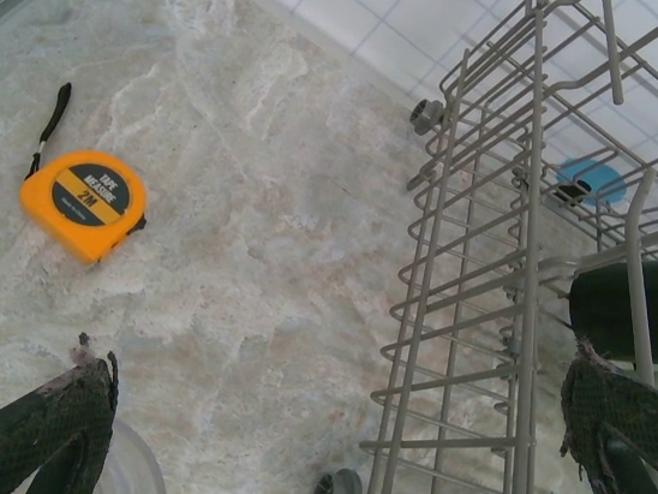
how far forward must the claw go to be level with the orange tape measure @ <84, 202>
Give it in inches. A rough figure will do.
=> Approximately 7 inches
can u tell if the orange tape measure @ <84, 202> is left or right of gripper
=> Left
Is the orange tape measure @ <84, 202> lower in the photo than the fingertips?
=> No
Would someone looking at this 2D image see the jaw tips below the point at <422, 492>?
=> No
